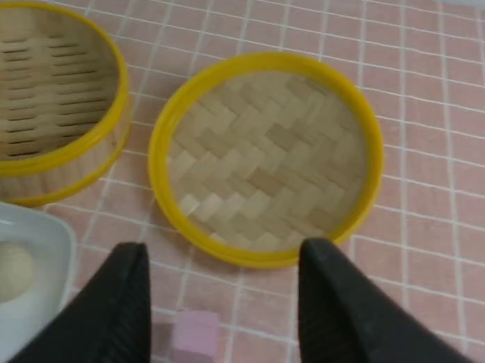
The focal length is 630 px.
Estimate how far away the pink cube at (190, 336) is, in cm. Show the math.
Physical span ≈ 3.6 cm
Edges: (172, 336), (218, 336)
Span in the image = 218 - 172 = 46 px
Depth = focal length × physical span / span in the image = 630 × 3.6 / 46 = 49.3 cm
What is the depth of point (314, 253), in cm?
10.7
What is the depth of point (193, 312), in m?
0.507
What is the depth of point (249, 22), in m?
0.775
